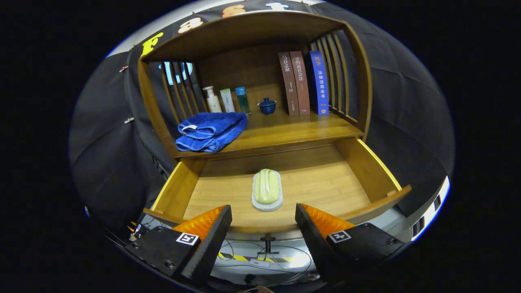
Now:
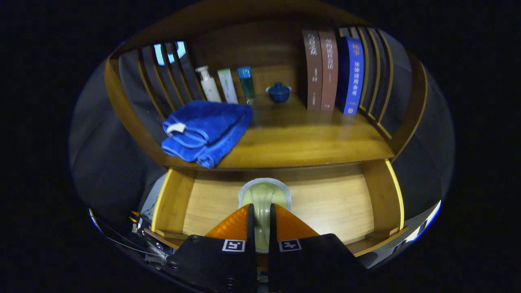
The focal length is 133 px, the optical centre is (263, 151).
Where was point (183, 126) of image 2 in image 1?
[195, 126]
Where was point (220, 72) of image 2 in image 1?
[222, 91]
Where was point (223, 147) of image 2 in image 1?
[226, 138]
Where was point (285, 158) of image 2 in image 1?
[272, 142]
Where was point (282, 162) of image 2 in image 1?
[269, 144]
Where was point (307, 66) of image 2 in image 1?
[284, 81]
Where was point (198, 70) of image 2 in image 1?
[205, 88]
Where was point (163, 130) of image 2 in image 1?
[177, 131]
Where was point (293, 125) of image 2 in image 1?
[278, 125]
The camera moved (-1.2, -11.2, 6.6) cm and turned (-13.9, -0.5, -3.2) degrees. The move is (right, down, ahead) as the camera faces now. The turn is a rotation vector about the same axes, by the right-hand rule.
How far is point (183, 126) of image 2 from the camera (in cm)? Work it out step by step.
In image 1: (195, 126)
Lens distortion: too large to triangulate
Depth ≈ 24.7 cm
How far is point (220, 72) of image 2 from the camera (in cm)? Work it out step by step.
In image 1: (222, 91)
Lens distortion: too large to triangulate
Depth ≈ 31.5 cm
